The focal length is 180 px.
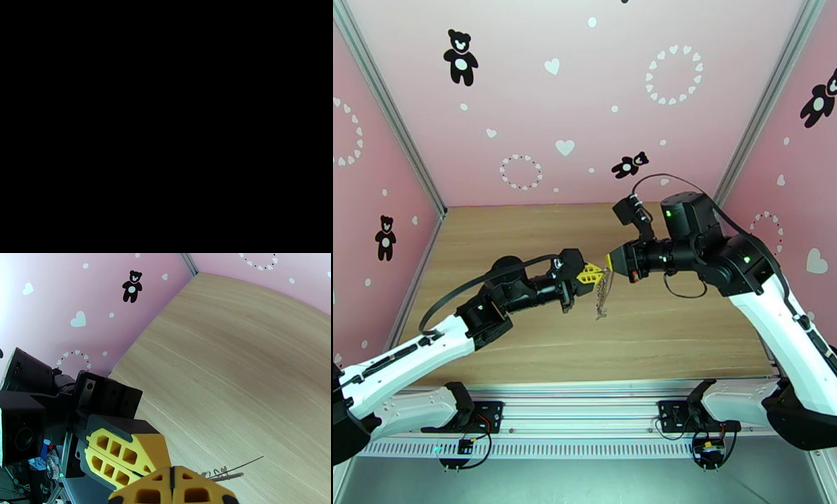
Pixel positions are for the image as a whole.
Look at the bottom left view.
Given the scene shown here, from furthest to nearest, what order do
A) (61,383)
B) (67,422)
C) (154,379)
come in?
(154,379) > (61,383) > (67,422)

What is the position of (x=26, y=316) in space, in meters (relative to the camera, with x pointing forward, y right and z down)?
(0.471, -0.505, -0.230)

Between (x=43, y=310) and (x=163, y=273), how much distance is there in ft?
1.784

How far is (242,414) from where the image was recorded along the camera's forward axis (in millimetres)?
428

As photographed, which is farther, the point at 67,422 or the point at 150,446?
the point at 67,422

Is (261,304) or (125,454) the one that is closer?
(125,454)

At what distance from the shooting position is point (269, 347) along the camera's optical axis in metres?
0.460

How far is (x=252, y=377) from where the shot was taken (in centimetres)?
45.3

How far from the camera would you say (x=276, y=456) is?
1.113ft

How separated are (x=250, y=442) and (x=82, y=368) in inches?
27.03

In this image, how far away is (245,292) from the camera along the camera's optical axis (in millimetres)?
587

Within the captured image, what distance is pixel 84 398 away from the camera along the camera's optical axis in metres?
0.146

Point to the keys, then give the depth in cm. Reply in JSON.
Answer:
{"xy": [223, 473], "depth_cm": 38.5}

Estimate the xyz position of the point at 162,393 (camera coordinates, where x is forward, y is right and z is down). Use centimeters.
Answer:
(57.7, -0.9, 4.9)

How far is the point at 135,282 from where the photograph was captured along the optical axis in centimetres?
68.4

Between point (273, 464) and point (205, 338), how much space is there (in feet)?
1.426

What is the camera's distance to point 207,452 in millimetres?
430

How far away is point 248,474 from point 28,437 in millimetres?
438
